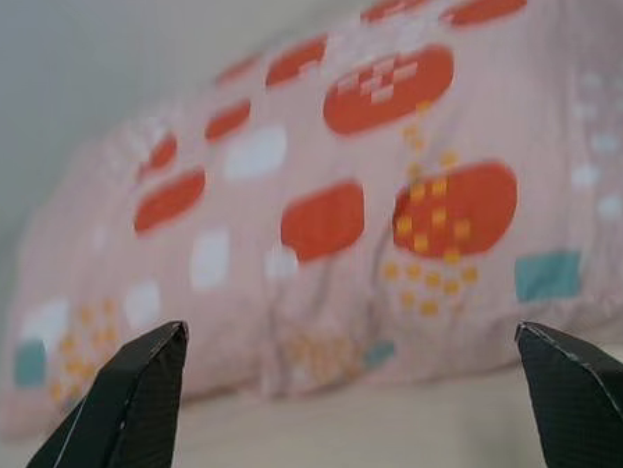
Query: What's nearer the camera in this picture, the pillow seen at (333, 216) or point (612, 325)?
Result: point (612, 325)
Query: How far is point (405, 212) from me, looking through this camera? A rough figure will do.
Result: roughly 341 millimeters
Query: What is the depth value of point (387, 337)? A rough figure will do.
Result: roughly 363 millimeters
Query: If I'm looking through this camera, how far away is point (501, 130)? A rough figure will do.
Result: roughly 334 millimeters
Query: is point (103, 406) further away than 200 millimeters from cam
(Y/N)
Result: N
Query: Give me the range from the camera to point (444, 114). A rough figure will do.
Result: roughly 355 millimeters
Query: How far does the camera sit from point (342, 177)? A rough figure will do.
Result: roughly 369 millimeters
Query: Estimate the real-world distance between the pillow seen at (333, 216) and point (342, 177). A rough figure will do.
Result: roughly 27 millimeters
